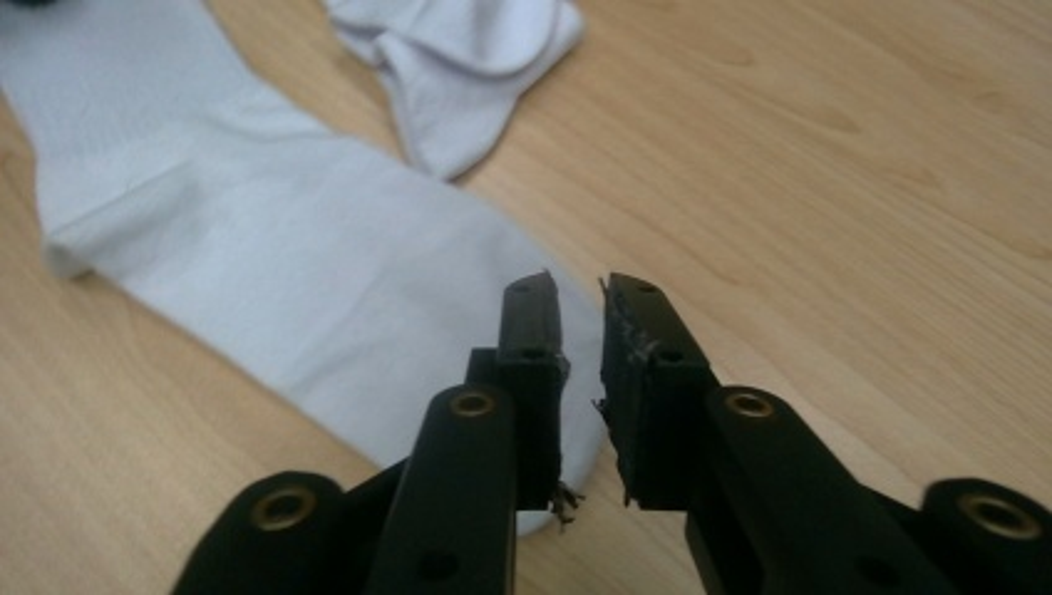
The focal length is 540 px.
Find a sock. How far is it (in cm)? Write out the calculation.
Position in the image: (326, 264)
Opposite edges: (225, 352), (352, 140)
Span in the image = √((352 - 225)² + (352 - 140)²) = 247 px
Physical span ≈ 8.1 cm
Depth = focal length · physical span / span in the image = 540 · 8.1 / 247 = 17.7 cm
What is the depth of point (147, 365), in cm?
15.3
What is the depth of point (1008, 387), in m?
0.18
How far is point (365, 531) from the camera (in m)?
0.06
